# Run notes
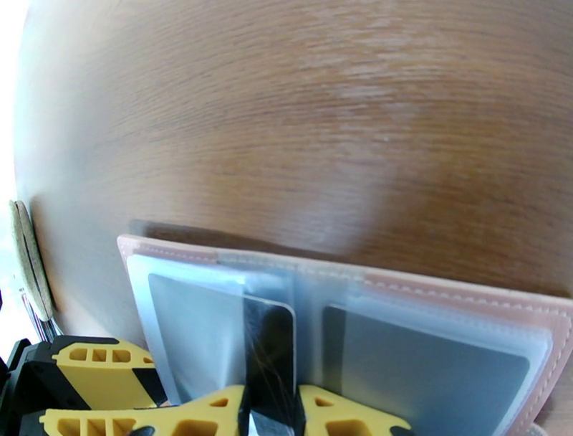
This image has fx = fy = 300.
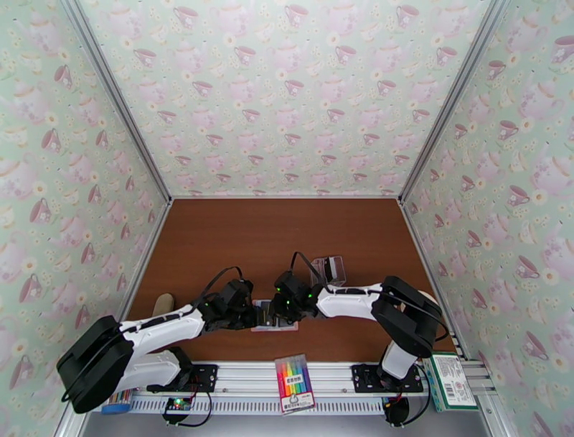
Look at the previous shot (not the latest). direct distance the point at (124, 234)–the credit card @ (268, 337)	3.4 inches
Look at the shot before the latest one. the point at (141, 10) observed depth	3.2 inches
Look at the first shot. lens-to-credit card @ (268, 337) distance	3.0 inches
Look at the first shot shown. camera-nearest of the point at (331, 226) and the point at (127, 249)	The point at (331, 226)
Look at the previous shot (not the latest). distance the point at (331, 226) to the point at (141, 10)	4.4 inches
